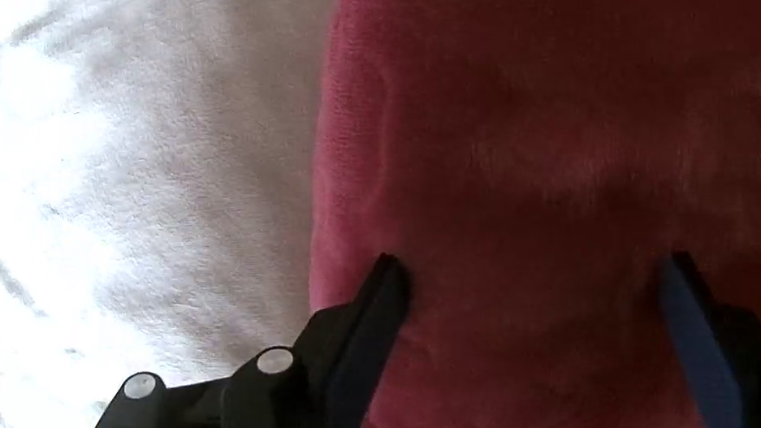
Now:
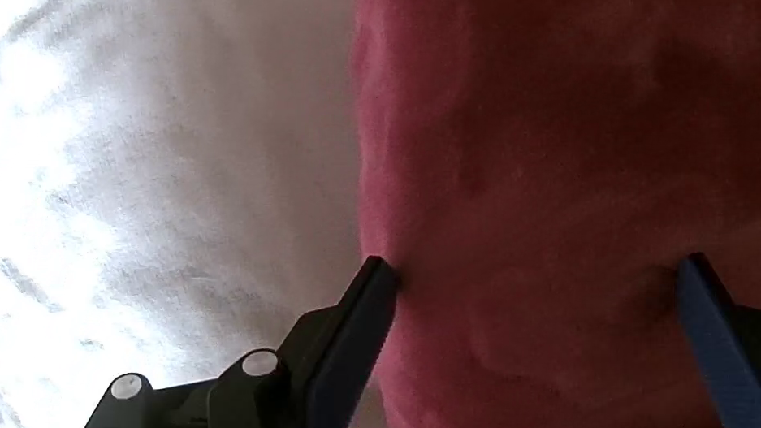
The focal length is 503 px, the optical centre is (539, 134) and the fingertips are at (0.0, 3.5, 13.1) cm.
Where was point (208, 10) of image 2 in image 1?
[205, 39]
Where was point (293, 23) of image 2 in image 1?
[289, 64]
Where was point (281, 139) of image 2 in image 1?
[270, 179]
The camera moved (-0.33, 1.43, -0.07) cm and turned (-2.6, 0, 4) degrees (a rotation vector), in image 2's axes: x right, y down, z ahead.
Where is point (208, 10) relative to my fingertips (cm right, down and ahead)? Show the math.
Match in image 1: (205, 39)
Lens distortion: too large to triangulate
Estimated depth ≈ 17.4 cm
Right of the camera ≈ -14.0 cm
Down from the camera ≈ -5.3 cm
From the fingertips = (right, down, depth) - fingertips = (-14.0, -5.3, 17.4) - (0.0, 3.5, 13.1) = (-14.0, -8.8, 4.3) cm
Is that point where the fingertips would close? no
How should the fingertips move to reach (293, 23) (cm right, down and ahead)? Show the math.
Match in image 1: (289, 64)
Lens distortion: too large to triangulate
Estimated depth ≈ 18.0 cm
Right of the camera ≈ -9.8 cm
Down from the camera ≈ -4.4 cm
From the fingertips = (right, down, depth) - fingertips = (-9.8, -4.4, 18.0) - (0.0, 3.5, 13.1) = (-9.8, -7.9, 4.9) cm
Is that point where the fingertips would close? no
